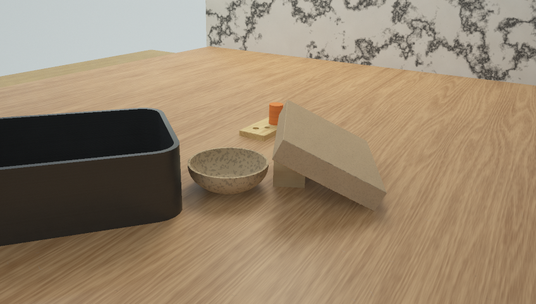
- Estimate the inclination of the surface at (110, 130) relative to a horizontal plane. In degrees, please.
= 90
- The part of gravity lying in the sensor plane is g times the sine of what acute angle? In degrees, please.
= 69
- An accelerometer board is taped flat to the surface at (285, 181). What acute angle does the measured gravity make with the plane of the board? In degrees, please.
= 0
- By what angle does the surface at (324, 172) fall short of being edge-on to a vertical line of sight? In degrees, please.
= 0
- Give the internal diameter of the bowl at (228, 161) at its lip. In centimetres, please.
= 8.2
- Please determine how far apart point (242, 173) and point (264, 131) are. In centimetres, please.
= 14.1
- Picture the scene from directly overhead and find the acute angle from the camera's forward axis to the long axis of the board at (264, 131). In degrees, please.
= 30
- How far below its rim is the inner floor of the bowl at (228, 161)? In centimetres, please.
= 2.6
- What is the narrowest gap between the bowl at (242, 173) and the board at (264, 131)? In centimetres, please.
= 10.5
